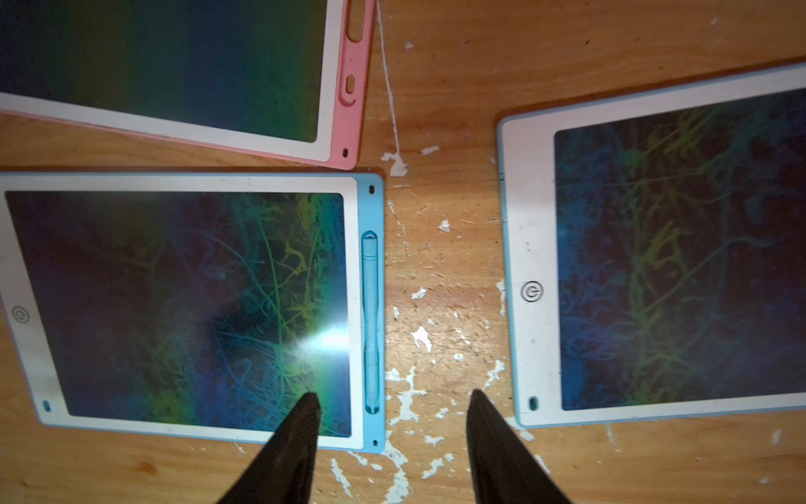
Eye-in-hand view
> Looking at this frame, should the TCP go left to align with the stylus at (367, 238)?
yes
> How far is the stylus beyond where the jaws currently end, along the gripper axis (centimeters)? Roughly is fine. Just the number.
10
> Which vertical adjustment, up or down in the camera picture, aims the jaws straight at the stylus?
up
